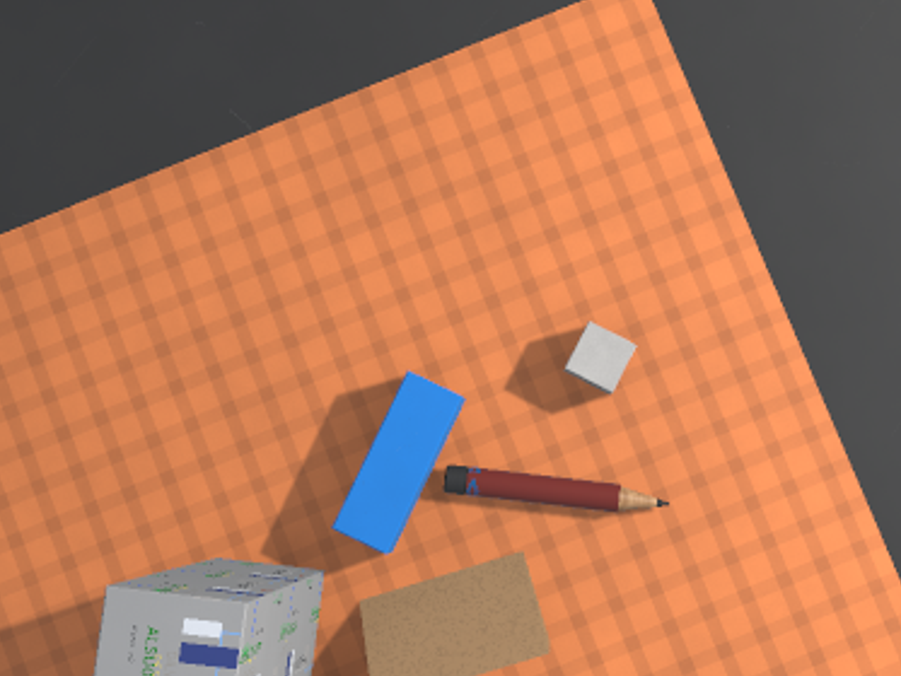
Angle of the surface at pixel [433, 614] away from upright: 43°
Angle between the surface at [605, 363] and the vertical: 90°
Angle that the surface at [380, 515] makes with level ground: 0°
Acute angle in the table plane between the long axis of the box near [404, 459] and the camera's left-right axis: 64°
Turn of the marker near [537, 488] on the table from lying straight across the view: 7°
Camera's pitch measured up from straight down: 6°
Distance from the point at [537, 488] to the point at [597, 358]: 7 centimeters
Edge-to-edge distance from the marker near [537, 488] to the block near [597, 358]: 5 centimeters
